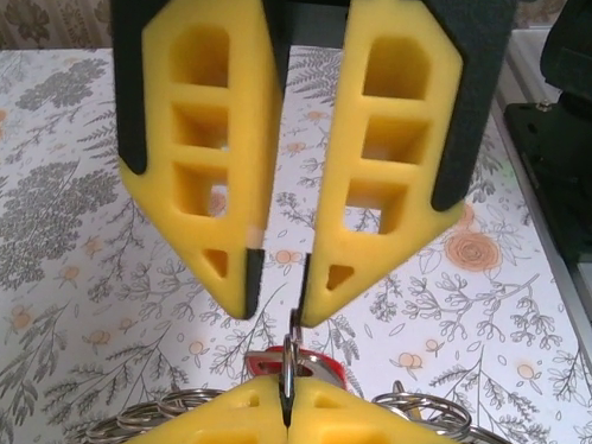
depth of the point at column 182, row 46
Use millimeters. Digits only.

83

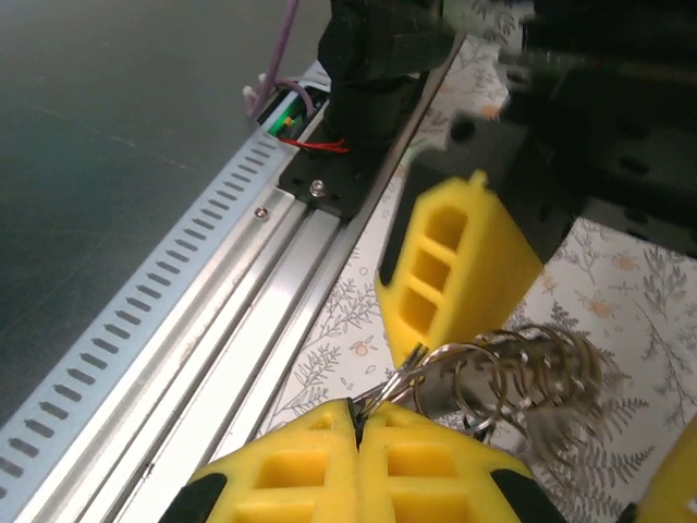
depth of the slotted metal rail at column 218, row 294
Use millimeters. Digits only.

298

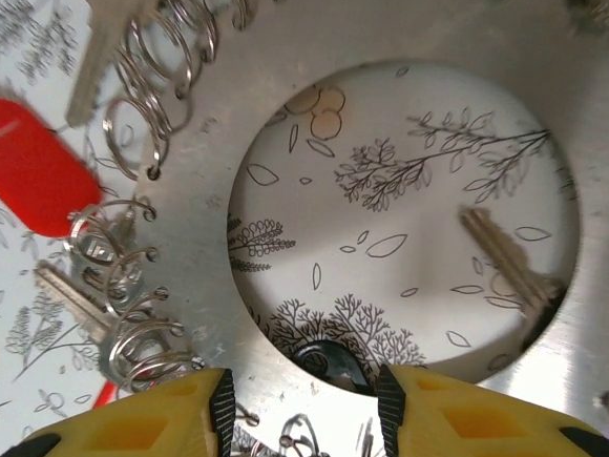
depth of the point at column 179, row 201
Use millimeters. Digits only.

118

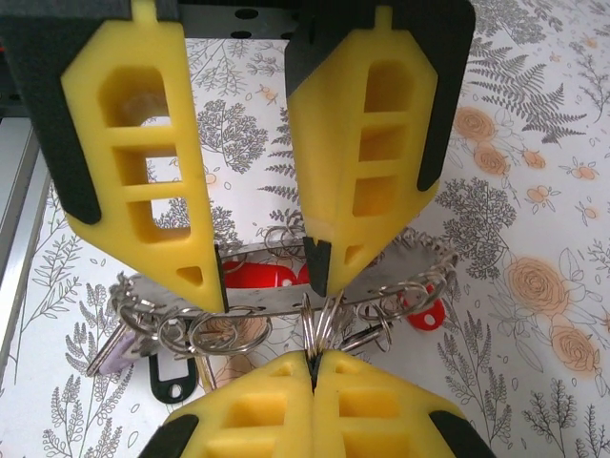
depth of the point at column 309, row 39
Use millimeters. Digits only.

94

